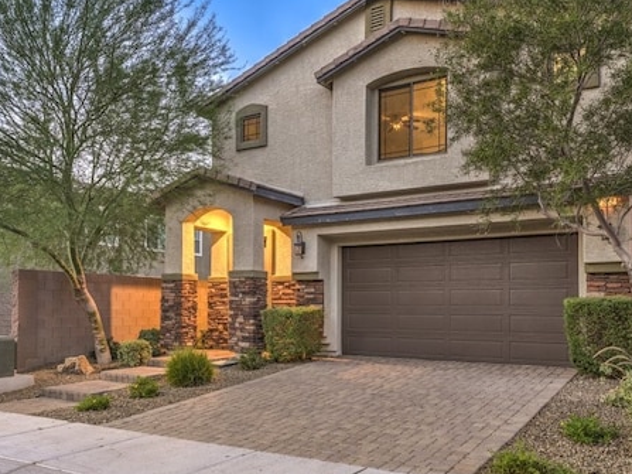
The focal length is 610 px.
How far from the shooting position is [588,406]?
800cm

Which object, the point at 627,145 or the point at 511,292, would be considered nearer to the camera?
the point at 627,145

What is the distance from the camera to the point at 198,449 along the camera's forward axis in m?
6.55

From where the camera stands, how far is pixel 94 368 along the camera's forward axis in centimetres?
1246

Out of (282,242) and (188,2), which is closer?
(188,2)

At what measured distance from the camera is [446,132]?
12971 millimetres

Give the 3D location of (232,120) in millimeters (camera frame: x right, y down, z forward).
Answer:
(-2130, -2953, 15642)

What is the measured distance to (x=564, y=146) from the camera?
8.00 m

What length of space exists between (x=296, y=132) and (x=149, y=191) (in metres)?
4.61

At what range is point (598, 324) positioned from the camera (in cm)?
1023

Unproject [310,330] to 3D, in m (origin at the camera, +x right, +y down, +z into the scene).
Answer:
(-0.12, 2.04, 13.26)

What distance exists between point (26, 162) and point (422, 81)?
8.17m

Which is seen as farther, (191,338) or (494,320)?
(191,338)

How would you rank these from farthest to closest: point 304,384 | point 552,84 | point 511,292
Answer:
point 511,292 > point 304,384 > point 552,84

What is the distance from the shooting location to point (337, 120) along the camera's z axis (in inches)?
564

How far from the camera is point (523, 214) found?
11567mm

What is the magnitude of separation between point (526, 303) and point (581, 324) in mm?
1836

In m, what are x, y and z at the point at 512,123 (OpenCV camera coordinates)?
(2.63, -1.51, 8.24)

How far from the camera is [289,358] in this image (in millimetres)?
12931

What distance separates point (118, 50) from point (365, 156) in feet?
18.5

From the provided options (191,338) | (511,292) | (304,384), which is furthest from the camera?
(191,338)

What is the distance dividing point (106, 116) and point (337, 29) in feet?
22.2

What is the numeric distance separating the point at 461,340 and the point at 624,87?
21.3ft
